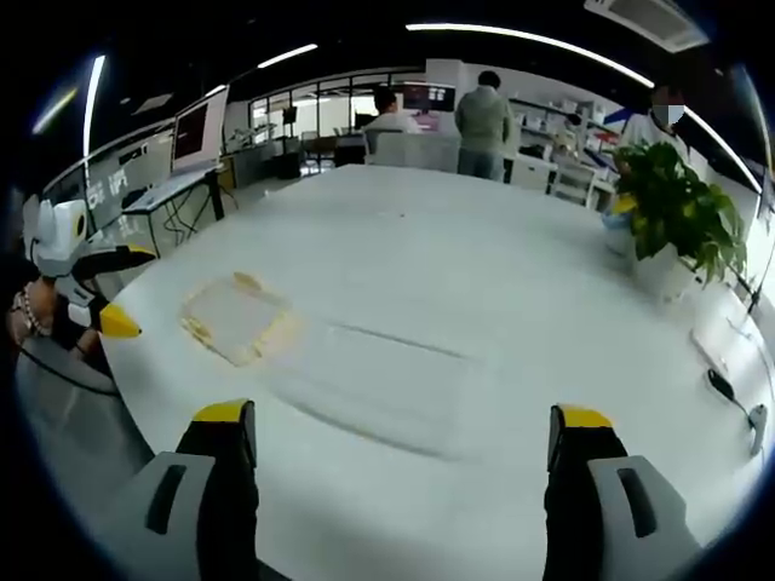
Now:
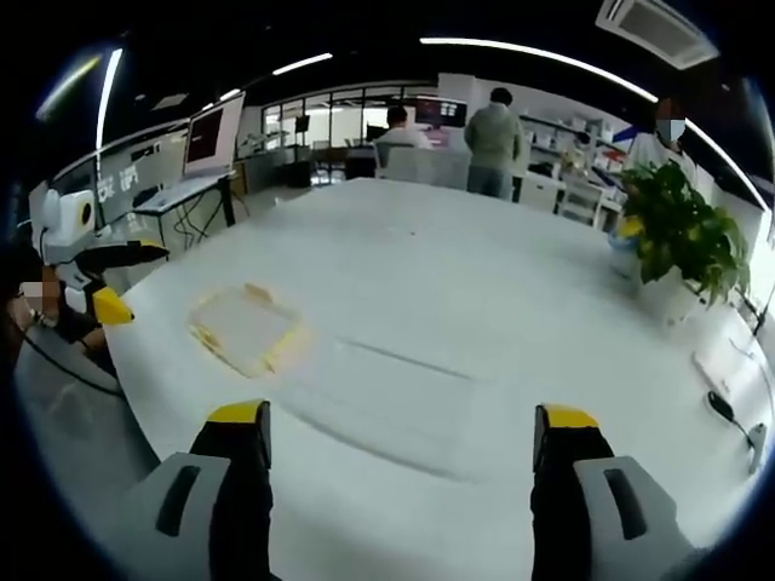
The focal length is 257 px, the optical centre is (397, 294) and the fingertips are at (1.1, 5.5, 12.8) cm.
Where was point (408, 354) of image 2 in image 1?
[401, 335]
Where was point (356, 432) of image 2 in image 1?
[350, 417]
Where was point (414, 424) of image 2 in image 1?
[410, 406]
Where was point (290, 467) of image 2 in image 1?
[284, 456]
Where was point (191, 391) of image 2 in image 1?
[183, 382]
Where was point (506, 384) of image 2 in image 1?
[503, 364]
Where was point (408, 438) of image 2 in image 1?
[404, 421]
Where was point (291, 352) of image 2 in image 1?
[280, 338]
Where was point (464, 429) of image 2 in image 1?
[462, 410]
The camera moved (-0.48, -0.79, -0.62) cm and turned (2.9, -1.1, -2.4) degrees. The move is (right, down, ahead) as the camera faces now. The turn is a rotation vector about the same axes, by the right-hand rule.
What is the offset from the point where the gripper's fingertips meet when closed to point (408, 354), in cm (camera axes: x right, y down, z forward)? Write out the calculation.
Match in image 1: (401, 335)
Lens distortion: small
Corrected for the turn = (401, 335) rotated by (-2.9, 1.1, 2.4) degrees = (404, 349)
Shift in y = 349 - 354 = -5 px, too small to triangulate
Depth by eye: about 27.5 cm
Right of the camera = (x - centre x) * depth / focal length = (408 - 397) * 27.5 / 257 = 1.2 cm
Down from the camera = (y - centre y) * depth / focal length = (354 - 294) * 27.5 / 257 = 6.4 cm
From the fingertips = (right, down, depth) - fingertips = (1.2, 6.4, 27.5) - (1.1, 5.5, 12.8) = (0.1, 0.9, 14.7) cm
Would closing now pinch that exact spot? no
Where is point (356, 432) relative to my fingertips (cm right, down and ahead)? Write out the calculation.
Match in image 1: (350, 417)
Lens distortion: too large to triangulate
Depth by eye: about 19.6 cm
Right of the camera: about -3.5 cm
Down from the camera: about 11.9 cm
From the fingertips = (right, down, depth) - fingertips = (-3.5, 11.9, 19.6) - (1.1, 5.5, 12.8) = (-4.6, 6.4, 6.8) cm
Would closing now pinch that exact spot? no
